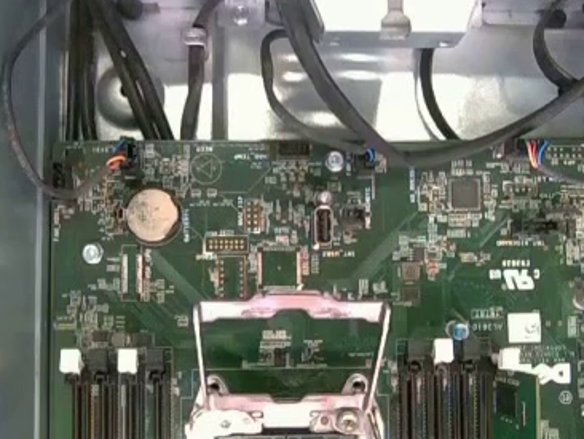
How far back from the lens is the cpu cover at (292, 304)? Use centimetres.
23.8 centimetres
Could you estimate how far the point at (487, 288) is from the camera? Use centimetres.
24.9 centimetres
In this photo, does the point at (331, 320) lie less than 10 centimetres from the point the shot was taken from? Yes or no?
No
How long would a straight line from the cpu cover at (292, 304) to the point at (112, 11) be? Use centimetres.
13.8 centimetres
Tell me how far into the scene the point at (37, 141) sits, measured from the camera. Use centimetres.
23.9 centimetres
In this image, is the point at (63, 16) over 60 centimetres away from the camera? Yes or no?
No
